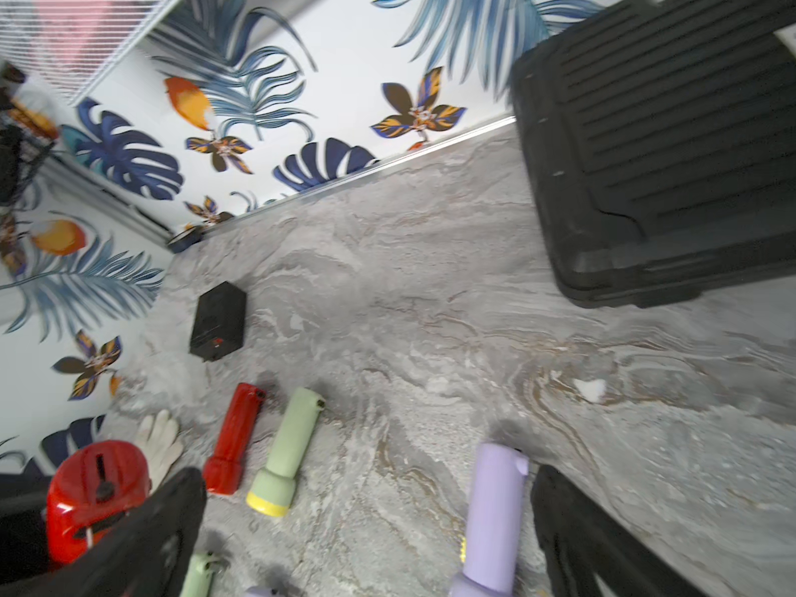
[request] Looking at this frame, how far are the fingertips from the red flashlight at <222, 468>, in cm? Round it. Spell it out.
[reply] Thirty-eight centimetres.
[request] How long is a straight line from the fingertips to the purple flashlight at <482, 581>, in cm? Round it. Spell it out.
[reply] Twenty-one centimetres.
